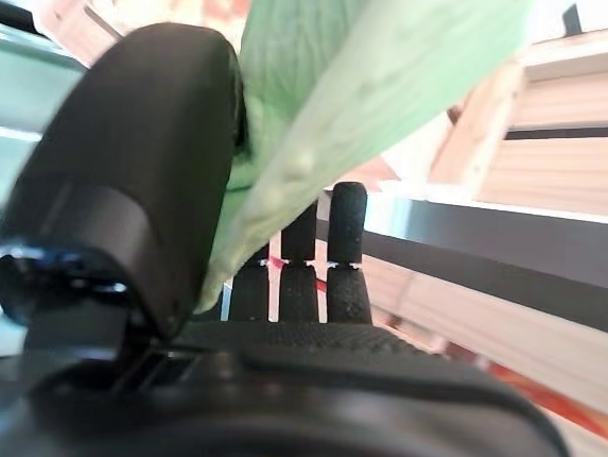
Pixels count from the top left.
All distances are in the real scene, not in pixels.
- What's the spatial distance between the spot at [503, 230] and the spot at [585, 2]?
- approx. 169 mm
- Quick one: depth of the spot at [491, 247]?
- approx. 288 mm
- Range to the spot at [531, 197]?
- approx. 258 mm
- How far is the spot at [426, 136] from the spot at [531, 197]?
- approx. 89 mm
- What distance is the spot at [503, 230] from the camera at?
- approx. 286 mm
